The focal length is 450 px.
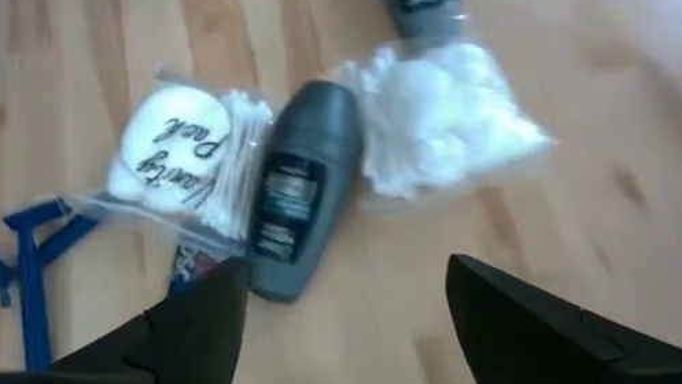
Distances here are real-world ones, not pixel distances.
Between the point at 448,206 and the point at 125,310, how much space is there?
0.183 m

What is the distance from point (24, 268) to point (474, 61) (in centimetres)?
26.8

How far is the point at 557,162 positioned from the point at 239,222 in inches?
6.68

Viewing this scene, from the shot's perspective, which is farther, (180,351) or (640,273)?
(640,273)

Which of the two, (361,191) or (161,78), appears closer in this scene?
(361,191)

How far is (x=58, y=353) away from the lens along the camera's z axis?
0.230 metres

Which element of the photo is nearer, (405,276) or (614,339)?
(614,339)

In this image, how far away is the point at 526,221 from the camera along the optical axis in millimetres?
234

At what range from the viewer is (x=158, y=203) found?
23.0 centimetres

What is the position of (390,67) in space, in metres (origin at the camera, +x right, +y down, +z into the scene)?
(0.027, -0.069, 0.252)

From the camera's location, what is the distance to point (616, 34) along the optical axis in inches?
10.56

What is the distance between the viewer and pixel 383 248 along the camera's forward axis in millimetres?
235

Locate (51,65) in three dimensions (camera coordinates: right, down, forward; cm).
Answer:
(-20.5, -9.0, 30.5)

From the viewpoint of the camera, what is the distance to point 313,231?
0.703 feet

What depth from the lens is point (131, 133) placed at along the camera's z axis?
0.240 m

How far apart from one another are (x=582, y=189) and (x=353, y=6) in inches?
6.96

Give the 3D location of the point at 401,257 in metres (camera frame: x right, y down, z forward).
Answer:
(0.031, 0.034, 0.233)

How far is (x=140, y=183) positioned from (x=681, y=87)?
29.5cm

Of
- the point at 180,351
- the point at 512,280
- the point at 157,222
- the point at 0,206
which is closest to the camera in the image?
the point at 180,351

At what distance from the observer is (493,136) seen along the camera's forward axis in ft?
0.698

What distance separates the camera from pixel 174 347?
0.205 feet

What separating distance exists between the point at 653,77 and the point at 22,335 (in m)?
0.377

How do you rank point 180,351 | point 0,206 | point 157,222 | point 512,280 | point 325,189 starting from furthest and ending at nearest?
point 0,206, point 157,222, point 325,189, point 512,280, point 180,351
